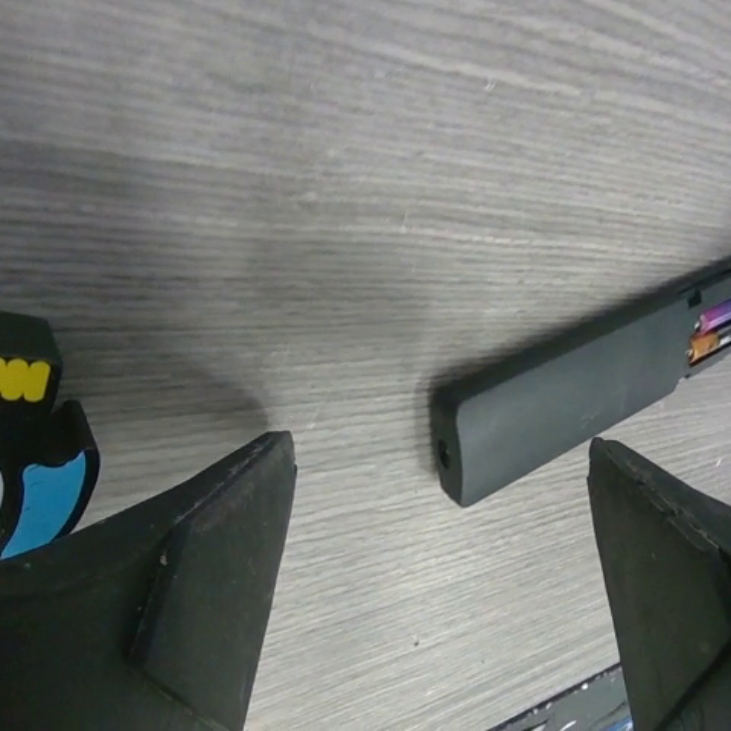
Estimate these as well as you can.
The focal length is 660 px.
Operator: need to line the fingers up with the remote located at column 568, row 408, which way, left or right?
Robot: right
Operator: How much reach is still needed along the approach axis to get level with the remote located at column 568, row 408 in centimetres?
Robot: 3.4 centimeters
